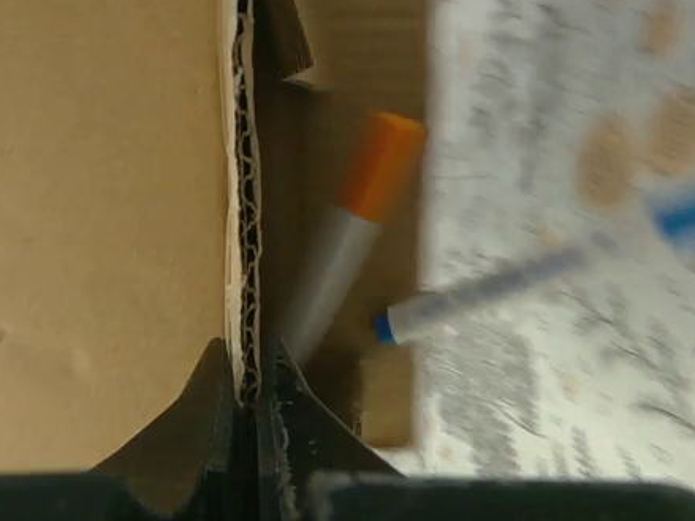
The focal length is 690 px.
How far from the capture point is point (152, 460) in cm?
8.1

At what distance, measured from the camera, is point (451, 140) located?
43.3cm

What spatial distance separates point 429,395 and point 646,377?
0.741 ft

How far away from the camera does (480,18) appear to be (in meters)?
0.391

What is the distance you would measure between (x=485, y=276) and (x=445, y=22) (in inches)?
6.48

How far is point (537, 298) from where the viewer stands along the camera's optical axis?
334 mm

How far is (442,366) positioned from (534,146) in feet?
0.551

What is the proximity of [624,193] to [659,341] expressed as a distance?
0.056 meters

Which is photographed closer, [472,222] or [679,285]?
[679,285]

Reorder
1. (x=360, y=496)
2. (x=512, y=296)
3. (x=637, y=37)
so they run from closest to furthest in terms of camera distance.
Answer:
1. (x=360, y=496)
2. (x=637, y=37)
3. (x=512, y=296)

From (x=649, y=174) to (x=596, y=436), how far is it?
107mm

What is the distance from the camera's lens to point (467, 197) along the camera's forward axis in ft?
1.343

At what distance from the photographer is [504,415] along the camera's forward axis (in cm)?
36.9

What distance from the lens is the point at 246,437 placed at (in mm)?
97

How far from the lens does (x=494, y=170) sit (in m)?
0.376

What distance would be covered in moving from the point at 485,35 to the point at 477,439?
8.82 inches

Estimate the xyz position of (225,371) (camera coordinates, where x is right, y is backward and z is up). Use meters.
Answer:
(-0.021, -0.118, -0.019)

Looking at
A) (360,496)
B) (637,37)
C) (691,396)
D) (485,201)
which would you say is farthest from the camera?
(485,201)

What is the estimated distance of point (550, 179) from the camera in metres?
0.322

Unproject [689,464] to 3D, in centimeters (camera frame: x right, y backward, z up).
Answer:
(11.1, -24.1, -6.7)

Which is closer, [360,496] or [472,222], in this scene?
[360,496]

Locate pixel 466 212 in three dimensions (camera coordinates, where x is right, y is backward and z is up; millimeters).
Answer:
(67, -413, 28)
